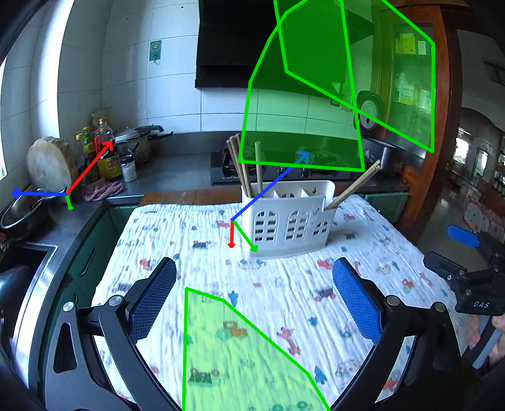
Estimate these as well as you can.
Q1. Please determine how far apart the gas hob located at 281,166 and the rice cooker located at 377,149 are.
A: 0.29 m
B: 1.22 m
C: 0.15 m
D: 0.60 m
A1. D

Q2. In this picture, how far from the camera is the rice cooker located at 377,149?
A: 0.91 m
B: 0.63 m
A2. A

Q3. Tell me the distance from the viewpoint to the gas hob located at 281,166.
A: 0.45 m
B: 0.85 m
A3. B

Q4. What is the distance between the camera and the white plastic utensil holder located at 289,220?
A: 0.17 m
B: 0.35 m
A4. B

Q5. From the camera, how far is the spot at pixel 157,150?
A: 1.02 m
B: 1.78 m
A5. A

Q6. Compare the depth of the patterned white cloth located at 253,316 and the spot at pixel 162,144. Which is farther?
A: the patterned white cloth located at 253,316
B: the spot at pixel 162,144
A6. B

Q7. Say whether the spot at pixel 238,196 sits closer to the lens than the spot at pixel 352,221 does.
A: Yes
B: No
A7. B

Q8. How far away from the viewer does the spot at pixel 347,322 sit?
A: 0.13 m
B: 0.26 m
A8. B

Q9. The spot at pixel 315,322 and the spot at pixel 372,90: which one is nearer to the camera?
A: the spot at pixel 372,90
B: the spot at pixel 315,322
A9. B

